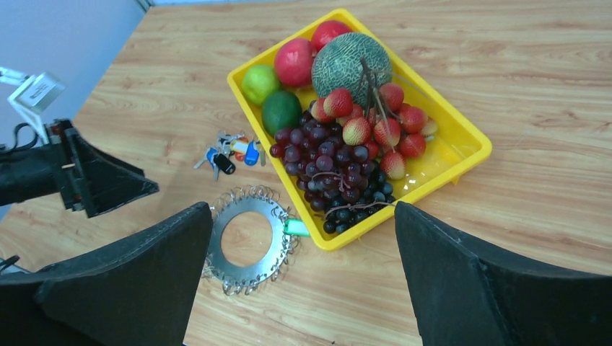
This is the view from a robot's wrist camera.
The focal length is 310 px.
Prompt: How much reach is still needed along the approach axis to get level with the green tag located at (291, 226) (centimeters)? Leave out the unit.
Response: 14.5

